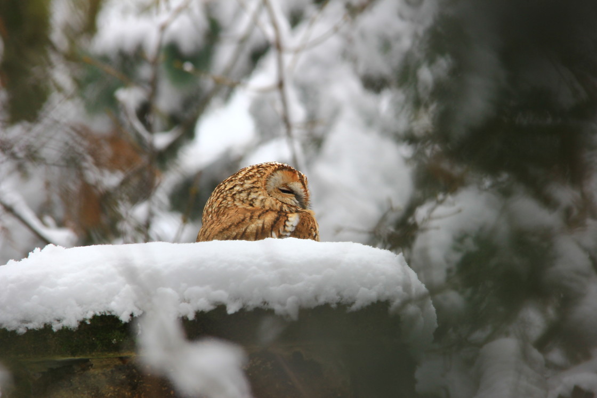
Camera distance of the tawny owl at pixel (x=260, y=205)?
100.2 cm
